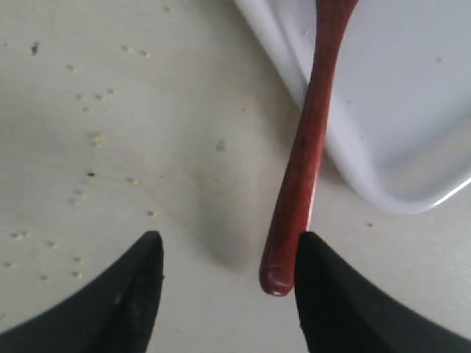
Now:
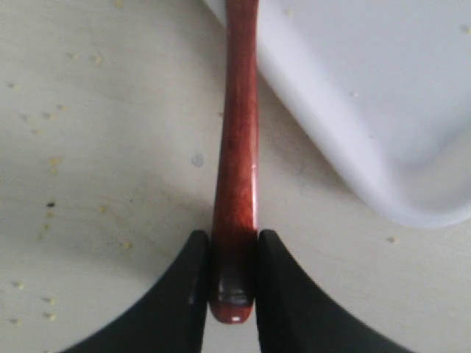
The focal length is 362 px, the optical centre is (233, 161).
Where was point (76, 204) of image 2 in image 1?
[114, 176]
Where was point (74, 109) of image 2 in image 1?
[122, 94]
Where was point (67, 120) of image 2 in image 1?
[115, 102]
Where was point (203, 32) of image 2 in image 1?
[235, 41]
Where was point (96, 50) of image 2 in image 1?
[146, 46]
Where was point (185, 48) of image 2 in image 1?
[219, 52]
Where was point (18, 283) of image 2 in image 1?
[53, 243]
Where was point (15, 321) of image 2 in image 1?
[45, 277]
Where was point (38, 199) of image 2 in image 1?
[81, 169]
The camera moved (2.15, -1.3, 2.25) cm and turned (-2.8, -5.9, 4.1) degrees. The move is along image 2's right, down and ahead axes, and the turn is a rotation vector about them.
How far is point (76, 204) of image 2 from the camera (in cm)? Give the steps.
In image 1: (114, 176)
Lens distortion: small
Without the rotation = (114, 176) rotated by (2.8, 5.9, -4.1) degrees = (155, 165)
Shift in x = 155 - 76 = 79 px
Pixels from centre = 155 - 233 = -78 px
Depth = (focal length × move right - pixels from centre × move ahead) / shift = (362 × 2.15 - (-78) × 2.25) / 79 = (778.3 - (-175.5)) / 79 = 953.8 / 79 = 12.1 cm
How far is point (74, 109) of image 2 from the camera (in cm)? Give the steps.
In image 1: (122, 94)
Lens distortion: small
Without the rotation = (122, 94) rotated by (2.8, 5.9, -4.1) degrees = (156, 84)
Shift in x = 156 - 74 = 82 px
Pixels from centre = 156 - 233 = -77 px
Depth = (focal length × move right - pixels from centre × move ahead) / shift = (362 × 2.15 - (-77) × 2.25) / 82 = (778.3 - (-173.25)) / 82 = 951.55 / 82 = 11.6 cm
